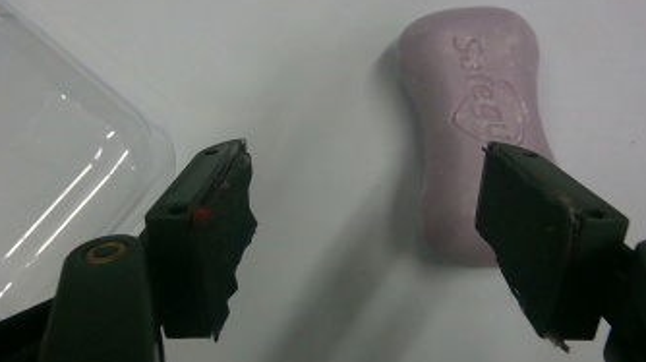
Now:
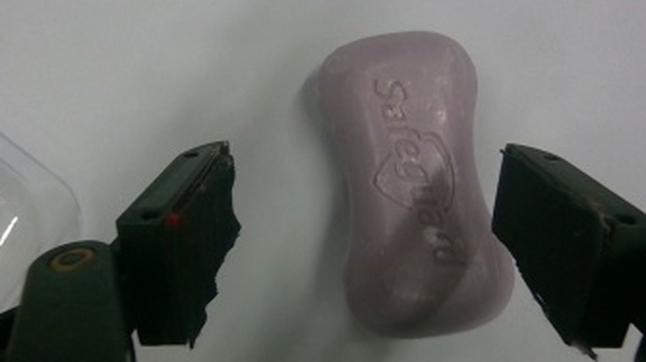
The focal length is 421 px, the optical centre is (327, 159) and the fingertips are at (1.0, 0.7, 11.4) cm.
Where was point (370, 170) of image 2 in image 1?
[448, 110]
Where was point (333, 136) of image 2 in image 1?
[412, 88]
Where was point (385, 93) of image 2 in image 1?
[463, 48]
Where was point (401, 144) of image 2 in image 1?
[477, 89]
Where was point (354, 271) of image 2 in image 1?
[432, 201]
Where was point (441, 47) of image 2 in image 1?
[511, 15]
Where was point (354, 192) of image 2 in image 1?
[431, 133]
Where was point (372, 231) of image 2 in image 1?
[450, 163]
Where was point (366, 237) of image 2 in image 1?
[444, 168]
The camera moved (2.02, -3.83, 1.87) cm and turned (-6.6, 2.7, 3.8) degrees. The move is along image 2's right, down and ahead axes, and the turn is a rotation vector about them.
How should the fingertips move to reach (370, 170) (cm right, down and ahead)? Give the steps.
In image 1: (448, 110)
Lens distortion: small
Corrected for the turn = (448, 110) rotated by (6.6, -2.7, -3.8) degrees = (424, 53)
Shift in y = 53 - 170 = -117 px
Pixels from centre = 53 - 159 = -106 px
Depth = (focal length · move down - pixels from centre · move ahead) / shift = (421 · (-3.83) - (-106) · 1.87) / (-117) = (-1612.43 - (-198.22)) / (-117) = -1414.21 / (-117) = 12.1 cm
Right of the camera = (x - centre x) · depth / focal length = (370 - 327) · 12.1 / 421 = 1.2 cm
Down from the camera = (y - centre y) · depth / focal length = (170 - 159) · 12.1 / 421 = 0.3 cm
Offset = (right, down, depth) - fingertips = (1.2, 0.3, 12.1) - (1.0, 0.7, 11.4) = (0.2, -0.4, 0.7) cm
Would the fingertips close on that exact spot? maybe
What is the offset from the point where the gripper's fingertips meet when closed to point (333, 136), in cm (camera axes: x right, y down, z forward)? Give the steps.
In image 1: (412, 88)
Lens distortion: small
Corrected for the turn = (412, 88) rotated by (6.6, -2.7, -3.8) degrees = (387, 33)
Shift in y = 33 - 136 = -103 px
Pixels from centre = 33 - 159 = -126 px
Depth = (focal length · move down - pixels from centre · move ahead) / shift = (421 · (-3.83) - (-126) · 1.87) / (-103) = (-1612.43 - (-235.62)) / (-103) = -1376.81 / (-103) = 13.4 cm
Right of the camera = (x - centre x) · depth / focal length = (333 - 327) · 13.4 / 421 = 0.2 cm
Down from the camera = (y - centre y) · depth / focal length = (136 - 159) · 13.4 / 421 = -0.7 cm
Offset = (right, down, depth) - fingertips = (0.2, -0.7, 13.4) - (1.0, 0.7, 11.4) = (-0.8, -1.4, 2.0) cm
Would the fingertips close on that exact spot? no
